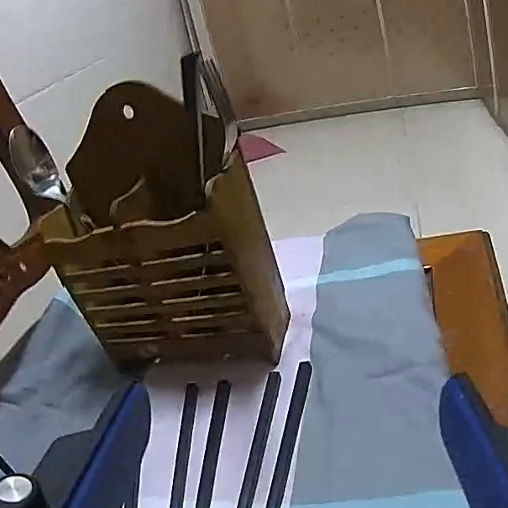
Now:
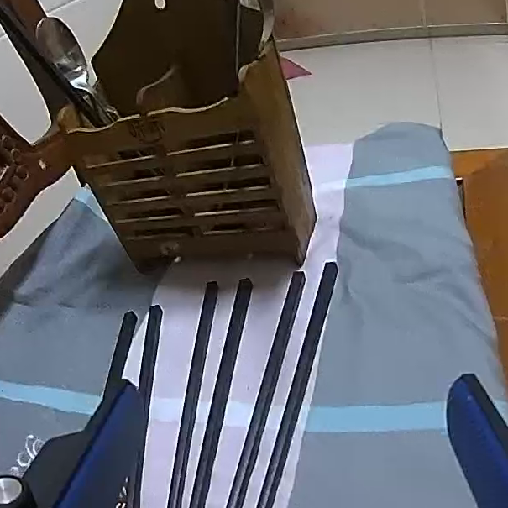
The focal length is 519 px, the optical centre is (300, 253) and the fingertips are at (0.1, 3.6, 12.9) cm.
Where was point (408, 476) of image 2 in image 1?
out of view
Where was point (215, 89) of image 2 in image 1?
[183, 200]
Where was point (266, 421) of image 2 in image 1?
out of view
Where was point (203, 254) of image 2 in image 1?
[181, 356]
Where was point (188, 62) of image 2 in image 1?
[157, 173]
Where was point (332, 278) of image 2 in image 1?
[307, 377]
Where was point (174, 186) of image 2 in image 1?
[150, 294]
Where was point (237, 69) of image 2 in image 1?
[203, 183]
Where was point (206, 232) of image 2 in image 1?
[182, 335]
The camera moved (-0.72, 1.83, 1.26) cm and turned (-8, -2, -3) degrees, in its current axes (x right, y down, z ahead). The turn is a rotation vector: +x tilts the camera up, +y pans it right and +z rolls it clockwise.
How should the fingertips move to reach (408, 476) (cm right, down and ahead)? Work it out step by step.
In image 1: out of view, so can't triangulate
Estimated depth ≈ 20.6 cm
Right of the camera ≈ 4.7 cm
Down from the camera ≈ 9.6 cm
From the fingertips = (right, down, depth) − fingertips = (4.7, 9.6, 20.6) − (0.1, 3.6, 12.9) = (4.6, 6.0, 7.7) cm
Between the fingers? no
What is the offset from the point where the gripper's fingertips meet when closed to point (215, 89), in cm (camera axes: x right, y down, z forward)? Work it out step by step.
In image 1: (183, 200)
Lens distortion: too large to triangulate
Estimated depth ≈ 33.5 cm
Right of the camera ≈ -5.7 cm
Down from the camera ≈ -11.1 cm
From the fingertips = (right, down, depth) − fingertips = (-5.7, -11.1, 33.5) − (0.1, 3.6, 12.9) = (-5.8, -14.7, 20.6) cm
Between the fingers? no
